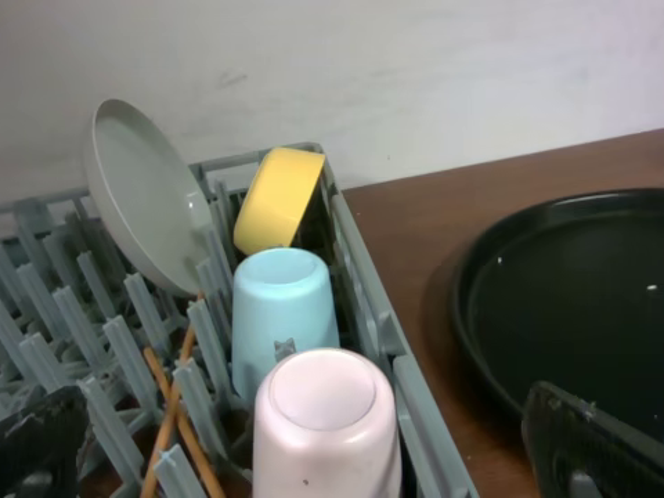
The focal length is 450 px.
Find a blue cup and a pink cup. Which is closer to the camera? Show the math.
Blue cup: at (281, 311), depth ~ 24.9 cm
Pink cup: at (323, 414), depth ~ 17.4 cm
Comparison: 17.4 < 24.9
Closer: pink cup
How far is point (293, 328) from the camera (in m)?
0.253
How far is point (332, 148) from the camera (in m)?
0.592
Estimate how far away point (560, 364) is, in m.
0.298
